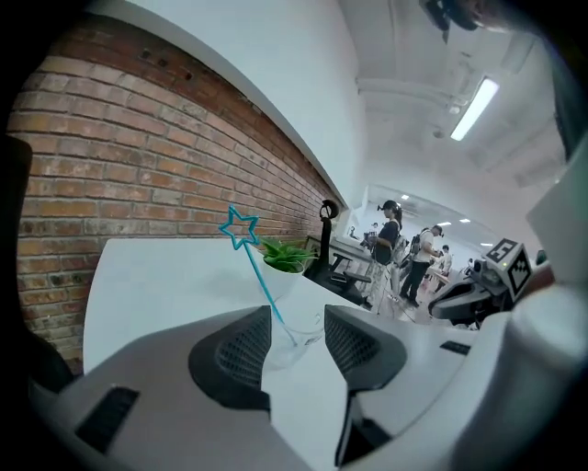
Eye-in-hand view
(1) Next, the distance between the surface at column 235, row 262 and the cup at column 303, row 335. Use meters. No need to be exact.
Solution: ~0.40 meters
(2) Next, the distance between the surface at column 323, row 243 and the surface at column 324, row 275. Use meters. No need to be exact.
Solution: ~0.29 meters
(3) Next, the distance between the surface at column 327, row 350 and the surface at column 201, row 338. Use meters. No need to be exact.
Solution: ~0.26 meters
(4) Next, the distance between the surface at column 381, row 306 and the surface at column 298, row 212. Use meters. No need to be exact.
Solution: ~1.98 meters
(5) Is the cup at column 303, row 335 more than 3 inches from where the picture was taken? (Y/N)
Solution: Y
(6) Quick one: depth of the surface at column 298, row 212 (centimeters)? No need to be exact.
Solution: ~132 centimeters
